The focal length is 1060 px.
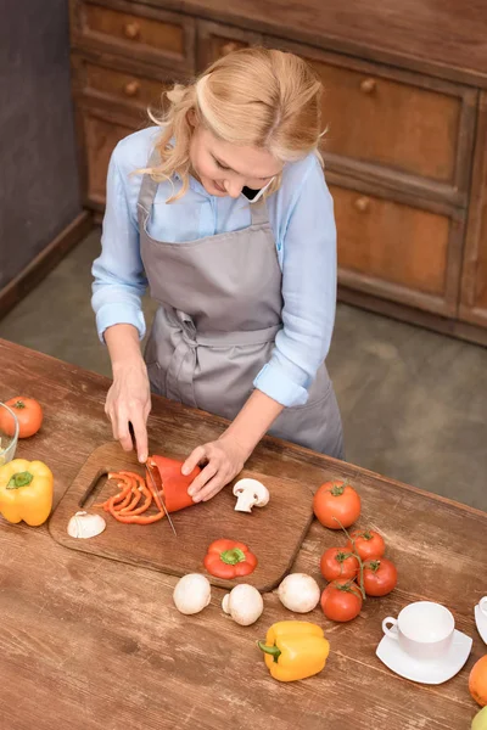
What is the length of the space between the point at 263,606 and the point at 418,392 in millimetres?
2074

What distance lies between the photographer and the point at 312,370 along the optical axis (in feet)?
7.07

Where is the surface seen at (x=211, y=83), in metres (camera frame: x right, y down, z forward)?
(-0.06, -0.48, 1.82)

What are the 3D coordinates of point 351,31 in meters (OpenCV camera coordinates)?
(0.35, -1.07, 3.41)

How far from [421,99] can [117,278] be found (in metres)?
1.54

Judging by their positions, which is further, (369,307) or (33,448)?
(369,307)

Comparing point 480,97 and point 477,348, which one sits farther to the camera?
point 477,348

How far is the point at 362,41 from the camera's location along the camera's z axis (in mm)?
3369

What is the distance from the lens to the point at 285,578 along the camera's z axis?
1857 mm

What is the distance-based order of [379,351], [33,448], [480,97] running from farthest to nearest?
[379,351]
[480,97]
[33,448]

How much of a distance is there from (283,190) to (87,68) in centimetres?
222

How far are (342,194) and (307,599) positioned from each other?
224 centimetres

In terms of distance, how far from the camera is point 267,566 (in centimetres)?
190

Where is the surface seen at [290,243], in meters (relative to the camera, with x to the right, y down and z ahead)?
(0.09, -0.24, 2.07)

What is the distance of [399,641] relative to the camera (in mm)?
1760

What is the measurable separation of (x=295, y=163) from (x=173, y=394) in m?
0.68

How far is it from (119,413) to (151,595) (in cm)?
38

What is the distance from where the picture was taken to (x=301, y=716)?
1675 millimetres

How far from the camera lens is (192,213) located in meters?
2.14

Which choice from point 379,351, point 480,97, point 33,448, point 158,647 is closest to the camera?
point 158,647

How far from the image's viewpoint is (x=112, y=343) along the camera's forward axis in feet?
7.29

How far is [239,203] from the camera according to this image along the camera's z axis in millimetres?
2107
